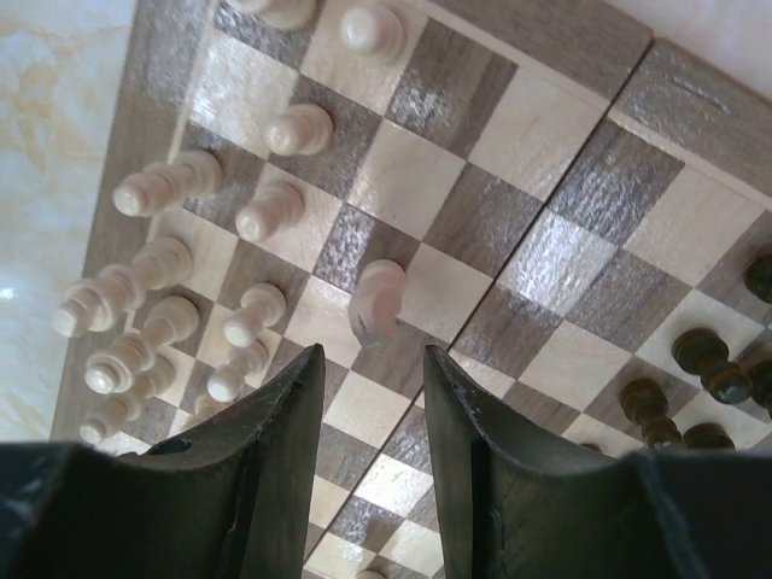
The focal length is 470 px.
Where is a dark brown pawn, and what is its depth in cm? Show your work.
Location: (701, 352)
Endpoints: (682, 335), (746, 398)
Apparent span = √((746 - 682)² + (398 - 335)²) = 90 px
Actual span ≈ 2.8 cm
Depth = focal length × actual span / apparent span = 470 × 2.8 / 90 = 14.6 cm
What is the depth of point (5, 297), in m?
0.232
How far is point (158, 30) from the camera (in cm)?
14.8
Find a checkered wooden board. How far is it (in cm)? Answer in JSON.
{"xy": [460, 138], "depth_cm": 14.8}
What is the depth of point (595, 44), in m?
0.132
